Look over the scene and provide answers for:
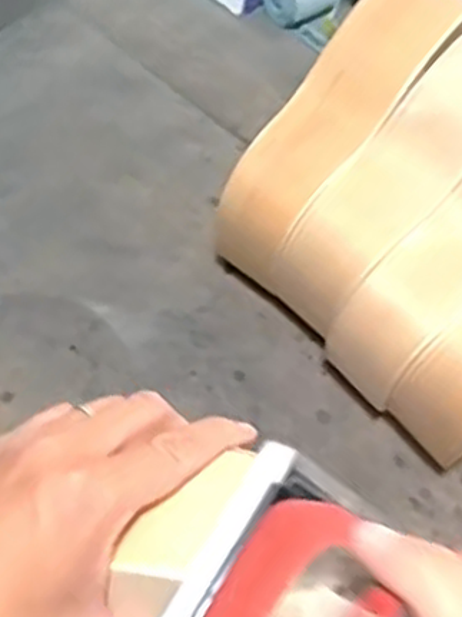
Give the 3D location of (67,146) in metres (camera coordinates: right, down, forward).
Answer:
(-0.155, -0.154, 0.818)

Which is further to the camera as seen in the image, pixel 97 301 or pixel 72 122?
pixel 72 122

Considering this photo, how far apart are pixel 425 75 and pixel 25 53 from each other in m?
0.427

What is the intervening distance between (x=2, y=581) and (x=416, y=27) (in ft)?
1.654

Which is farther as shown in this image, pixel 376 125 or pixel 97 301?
pixel 97 301

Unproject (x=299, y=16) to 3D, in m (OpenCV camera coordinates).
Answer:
(0.071, -0.305, 0.901)

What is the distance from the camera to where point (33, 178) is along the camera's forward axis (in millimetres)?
794

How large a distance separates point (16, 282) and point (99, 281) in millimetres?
70

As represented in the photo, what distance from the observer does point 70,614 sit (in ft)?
1.085

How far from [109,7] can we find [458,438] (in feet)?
1.922

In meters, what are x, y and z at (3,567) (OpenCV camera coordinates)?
(-0.082, 0.093, 0.318)

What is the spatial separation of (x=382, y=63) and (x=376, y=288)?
0.582ft

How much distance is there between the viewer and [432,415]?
595mm

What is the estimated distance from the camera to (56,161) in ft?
2.640

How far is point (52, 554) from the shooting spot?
31.8cm

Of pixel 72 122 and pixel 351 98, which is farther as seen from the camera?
pixel 72 122

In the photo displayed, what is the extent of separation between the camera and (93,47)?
87.6cm

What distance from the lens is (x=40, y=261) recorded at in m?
0.747

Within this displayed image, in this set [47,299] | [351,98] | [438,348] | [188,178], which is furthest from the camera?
[188,178]

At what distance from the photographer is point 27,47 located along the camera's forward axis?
0.870 m

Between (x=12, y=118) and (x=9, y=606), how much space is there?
607mm

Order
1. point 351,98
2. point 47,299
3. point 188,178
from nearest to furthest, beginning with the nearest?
point 351,98 < point 47,299 < point 188,178

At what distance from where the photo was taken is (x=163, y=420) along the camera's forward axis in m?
0.370
